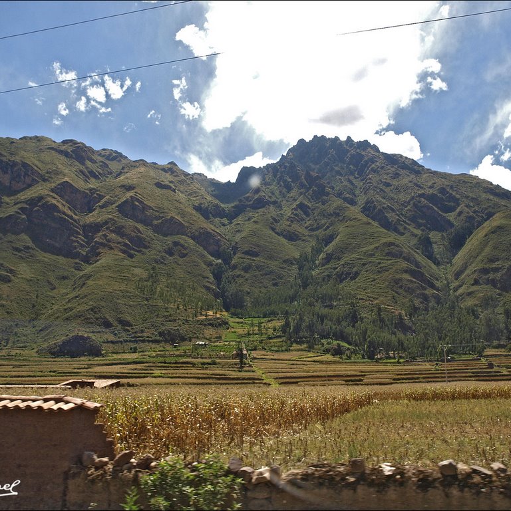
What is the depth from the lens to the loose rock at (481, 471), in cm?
735.5
